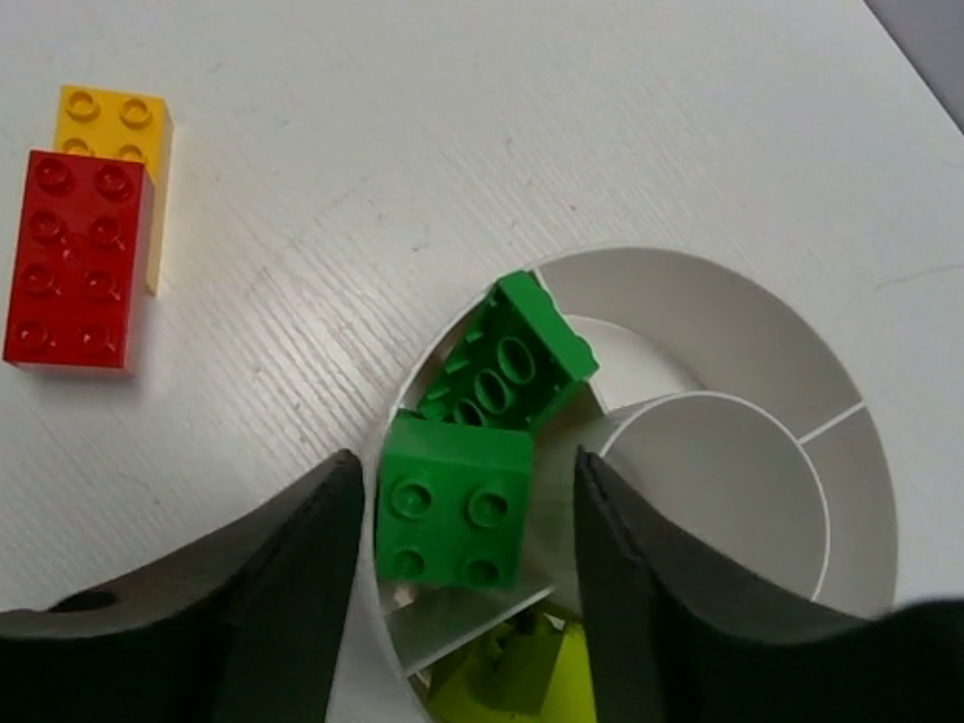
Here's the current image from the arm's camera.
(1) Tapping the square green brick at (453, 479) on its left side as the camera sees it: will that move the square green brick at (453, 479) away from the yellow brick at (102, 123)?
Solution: yes
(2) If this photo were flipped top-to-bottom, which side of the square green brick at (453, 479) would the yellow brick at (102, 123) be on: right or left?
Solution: left
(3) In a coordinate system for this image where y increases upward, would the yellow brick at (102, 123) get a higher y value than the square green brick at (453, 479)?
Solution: yes
